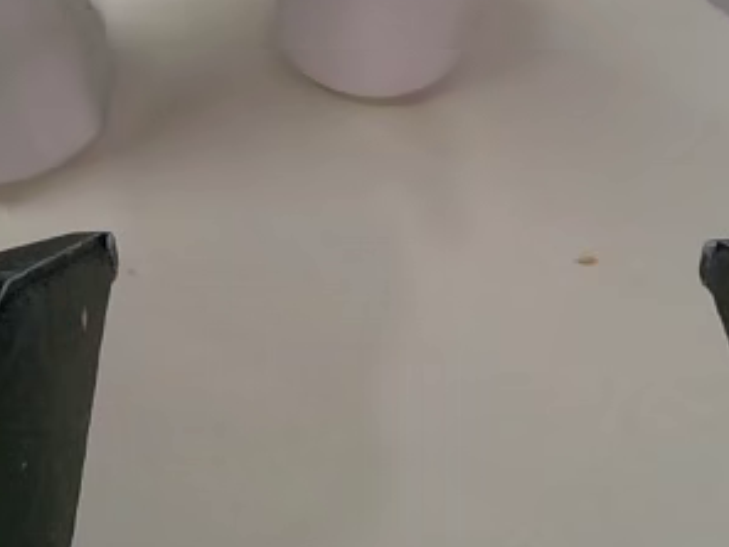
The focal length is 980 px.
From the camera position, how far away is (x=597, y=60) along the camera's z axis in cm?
38.2

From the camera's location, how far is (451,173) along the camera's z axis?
34.1 cm

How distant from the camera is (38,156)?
0.297 m

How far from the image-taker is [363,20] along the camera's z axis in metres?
0.298

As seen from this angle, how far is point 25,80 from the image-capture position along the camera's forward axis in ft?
0.906

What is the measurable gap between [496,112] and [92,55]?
0.148 m

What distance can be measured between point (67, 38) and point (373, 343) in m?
0.131

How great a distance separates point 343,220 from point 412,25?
69mm

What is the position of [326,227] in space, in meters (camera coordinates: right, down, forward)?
(-0.013, -0.016, 0.324)

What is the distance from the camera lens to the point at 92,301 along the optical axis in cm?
9.8

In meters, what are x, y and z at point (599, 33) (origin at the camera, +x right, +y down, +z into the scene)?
(0.096, -0.098, 0.390)

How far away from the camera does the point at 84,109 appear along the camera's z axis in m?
0.301

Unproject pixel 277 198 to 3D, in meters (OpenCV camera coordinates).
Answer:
(-0.030, -0.026, 0.328)

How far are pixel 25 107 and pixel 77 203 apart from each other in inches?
1.78

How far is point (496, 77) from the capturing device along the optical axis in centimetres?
36.9

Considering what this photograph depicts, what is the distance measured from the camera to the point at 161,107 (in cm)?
34.3
